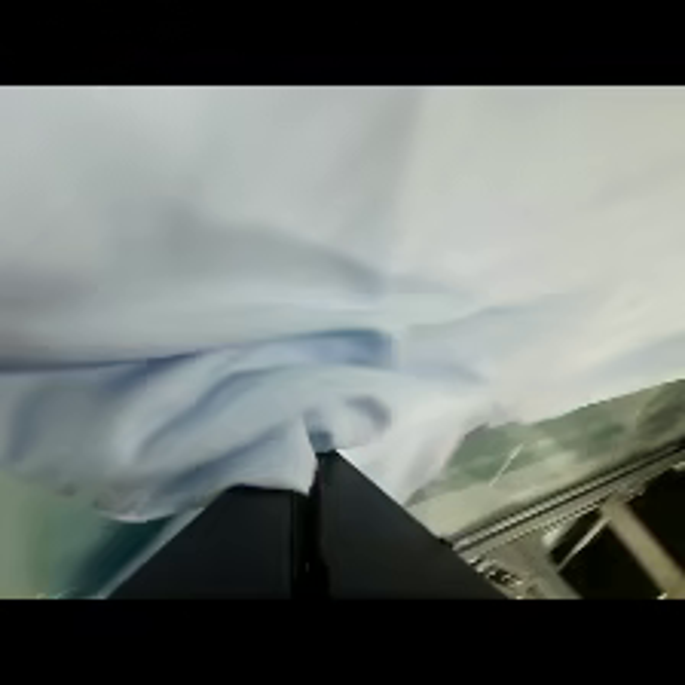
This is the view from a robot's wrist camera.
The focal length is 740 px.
distance camera to point 683,478:
642 mm
camera depth of point 607,533:
646 mm
closer one (point 619,548, point 114,172):
Point 114,172
distance camera to point 622,548:
635 mm
depth to point 68,142:
124 mm
